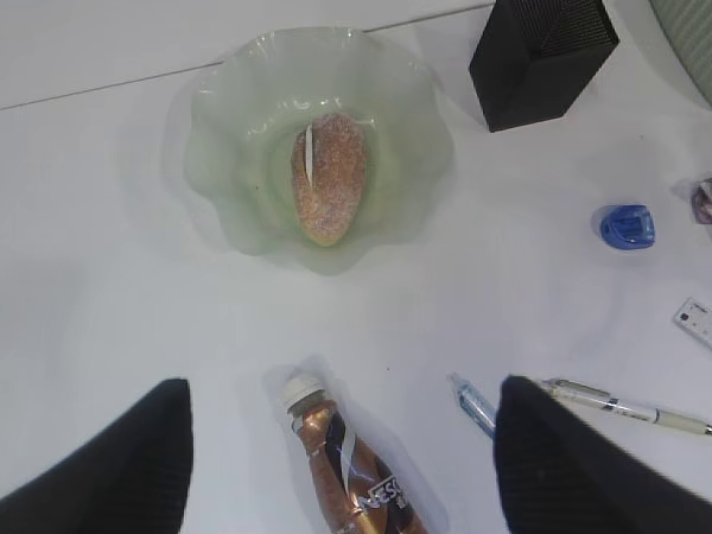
Along the gripper's pointing direction, the pale green wavy-edged plate at (288, 77) lies ahead of the fingertips by 0.442 m.
The remaining forward travel before the fingers are even with the bread at (328, 177) is 0.349 m.
In the tool frame, the up-or-down offset from the tool line to the pale green wavy-edged plate at (288, 77) is 0.041 m up.
Measured sideways from the fingers, the position of the bread at (328, 177) is 0.009 m to the left.
The pale green wavy-edged plate at (288, 77) lies to the gripper's left.
